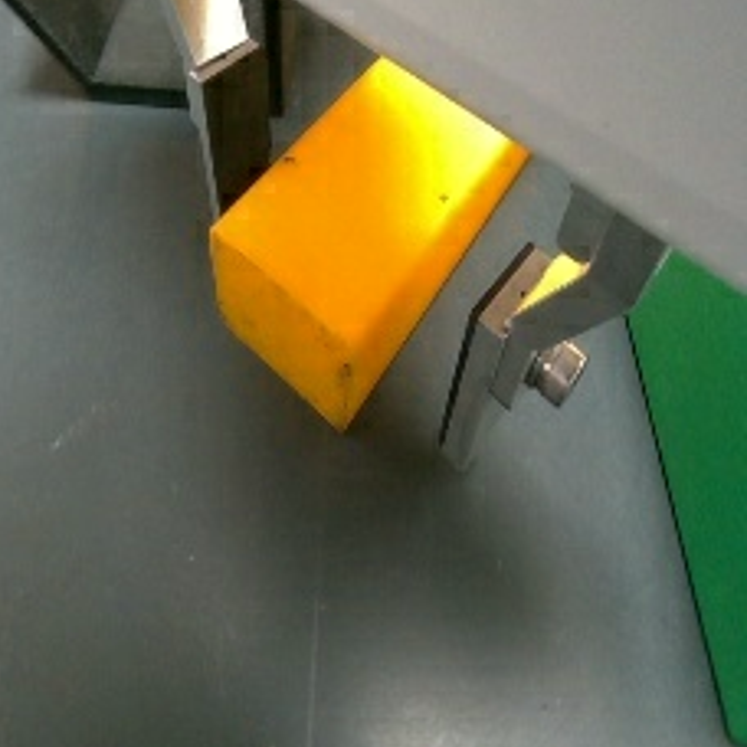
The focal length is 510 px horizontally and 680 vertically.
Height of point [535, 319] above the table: 4.8 centimetres
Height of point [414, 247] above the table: 3.2 centimetres
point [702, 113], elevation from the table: 9.9 centimetres
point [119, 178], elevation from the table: 0.0 centimetres
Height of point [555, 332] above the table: 4.8 centimetres
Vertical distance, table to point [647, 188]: 9.1 centimetres
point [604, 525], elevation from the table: 0.0 centimetres
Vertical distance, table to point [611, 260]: 6.6 centimetres
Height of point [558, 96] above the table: 9.3 centimetres
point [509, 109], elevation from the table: 9.0 centimetres
